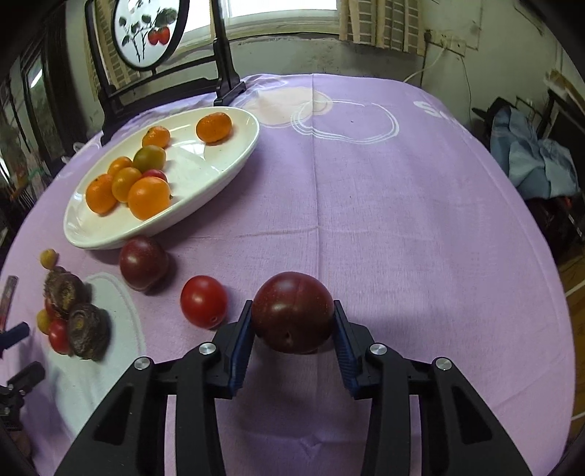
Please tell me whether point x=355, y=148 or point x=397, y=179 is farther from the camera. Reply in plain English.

Point x=355, y=148 is the more distant one.

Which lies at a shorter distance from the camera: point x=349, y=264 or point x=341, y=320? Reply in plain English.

Pretty sure it's point x=341, y=320.

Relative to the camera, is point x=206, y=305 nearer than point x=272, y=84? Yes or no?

yes

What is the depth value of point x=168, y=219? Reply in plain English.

I'd estimate 14.3 cm.

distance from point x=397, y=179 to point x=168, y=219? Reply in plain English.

Close to 19.8 cm.

